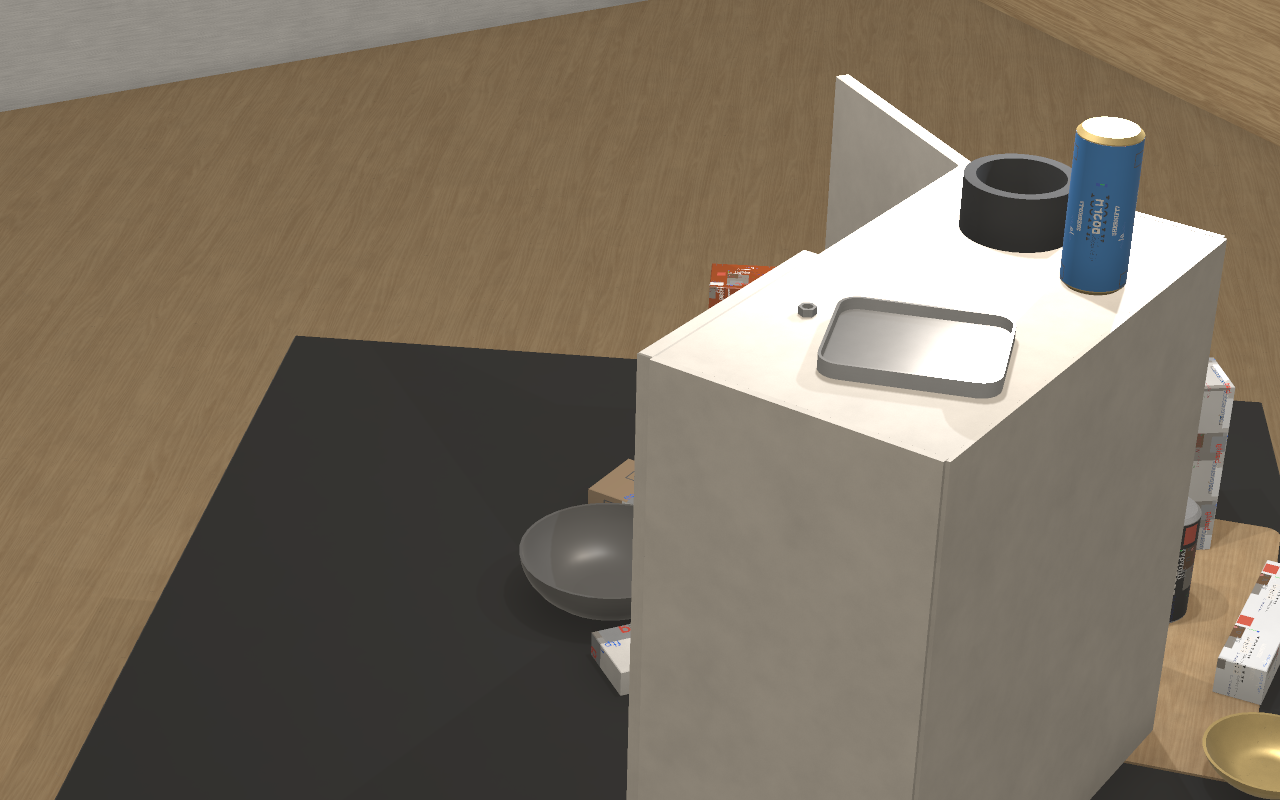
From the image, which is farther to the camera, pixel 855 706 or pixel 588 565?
pixel 588 565

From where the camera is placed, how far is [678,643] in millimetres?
1896

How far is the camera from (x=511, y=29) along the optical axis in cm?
588.8

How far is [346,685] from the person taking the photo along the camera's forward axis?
2.295 m

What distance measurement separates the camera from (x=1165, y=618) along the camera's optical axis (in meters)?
2.186

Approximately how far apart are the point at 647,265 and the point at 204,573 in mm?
2343

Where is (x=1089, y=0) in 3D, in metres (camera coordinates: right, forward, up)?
(1.078, 5.777, 0.958)

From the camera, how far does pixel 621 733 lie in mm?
2237

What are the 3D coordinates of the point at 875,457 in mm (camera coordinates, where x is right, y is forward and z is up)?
(167, 1707, -41)

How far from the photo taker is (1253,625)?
7.688 feet

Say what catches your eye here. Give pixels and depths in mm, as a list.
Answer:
- bowl (583,559): 2482 mm
- can (1101,205): 1873 mm

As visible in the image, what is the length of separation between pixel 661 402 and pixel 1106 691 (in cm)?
55.5

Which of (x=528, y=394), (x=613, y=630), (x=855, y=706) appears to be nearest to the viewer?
(x=855, y=706)

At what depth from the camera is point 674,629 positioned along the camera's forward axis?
1.893 m

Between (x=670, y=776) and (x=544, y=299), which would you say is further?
(x=544, y=299)

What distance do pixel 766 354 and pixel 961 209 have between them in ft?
0.964

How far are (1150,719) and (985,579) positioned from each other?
523 mm

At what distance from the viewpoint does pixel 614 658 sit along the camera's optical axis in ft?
7.534
